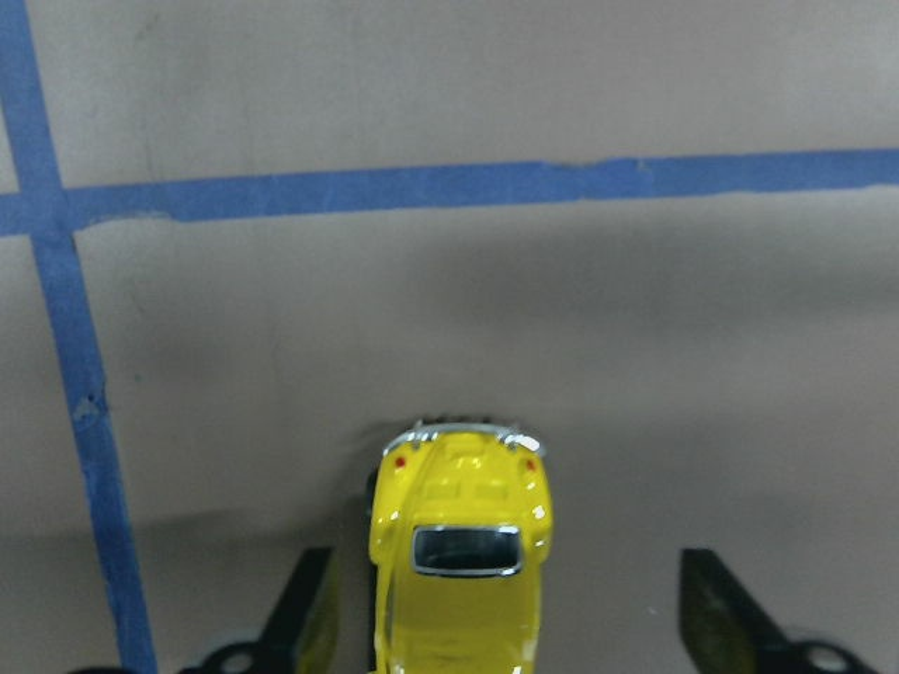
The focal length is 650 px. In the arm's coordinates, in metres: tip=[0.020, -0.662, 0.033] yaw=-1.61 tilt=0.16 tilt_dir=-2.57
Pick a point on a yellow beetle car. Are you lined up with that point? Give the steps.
Yellow beetle car: at (460, 532)
Spot straight below the gripper: (502, 568)
Error right in the picture ≈ -0.010 m
Error up in the picture ≈ 0.010 m
Picture right, in the arm's axes = (cos(yaw), sin(yaw)) = (cos(-1.61), sin(-1.61)) = (-0.039, -0.999)
Picture up, in the arm's axes = (-sin(yaw), cos(yaw)) = (0.999, -0.039)
Move = error right × picture right + error up × picture up = -0.010 × (-0.039, -0.999) + 0.010 × (0.999, -0.039) = (0.010, 0.010) m
Target = tip + move = (0.020, -0.662) + (0.010, 0.010) = (0.030, -0.652) m
Distance to move = √(0.010² + 0.010²) = 0.014 m
Lined up (within 0.02 m)? 0.014 < 0.02, so yes
